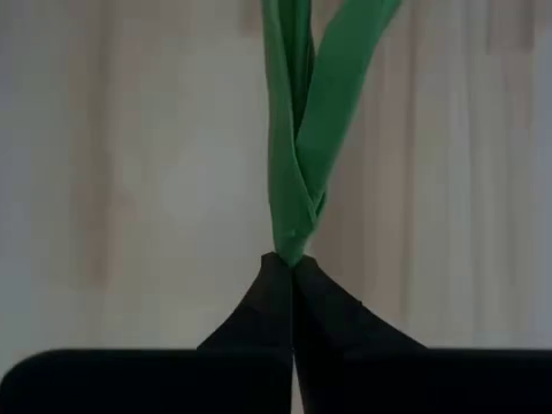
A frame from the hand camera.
Operator: Which is the more distant of the point at column 411, row 182 and the point at column 300, row 204?
Robot: the point at column 411, row 182
Operator: Please report the distance between the lens and the point at column 519, row 46.
Robot: 20.1 centimetres
Operator: If I drew a straight line from the point at column 443, row 232 to the point at column 370, row 232, how long would it be?
Robot: 3.8 centimetres
Operator: I'd like to know the distance between the point at column 411, row 182 and the point at column 550, row 61.
Robot: 9.7 centimetres
Operator: So how far away from us is the point at column 370, row 232 in this picture?
Robot: 19.7 centimetres
Operator: Distance of the point at column 550, row 61 from the lens?
Robot: 20.2 centimetres
Operator: What's the camera's distance to the point at column 38, row 167?
Robot: 18.9 centimetres
